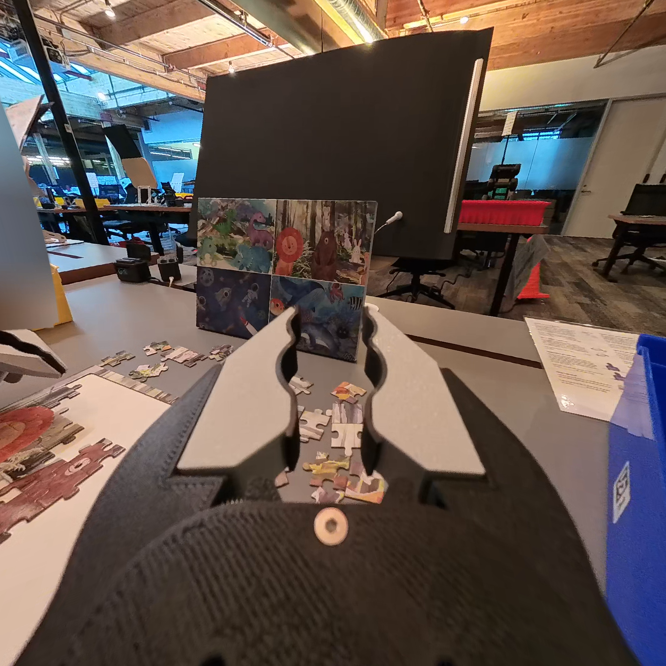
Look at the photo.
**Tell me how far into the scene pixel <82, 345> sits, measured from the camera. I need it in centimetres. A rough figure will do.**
Around 45 cm

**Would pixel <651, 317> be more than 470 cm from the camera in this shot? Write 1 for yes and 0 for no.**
0

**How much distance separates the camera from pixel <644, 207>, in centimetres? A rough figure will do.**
Around 336 cm

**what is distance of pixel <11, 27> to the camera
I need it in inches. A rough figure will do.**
Around 152 in

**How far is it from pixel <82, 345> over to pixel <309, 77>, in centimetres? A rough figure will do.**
Around 55 cm

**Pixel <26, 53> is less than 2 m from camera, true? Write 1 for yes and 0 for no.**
0

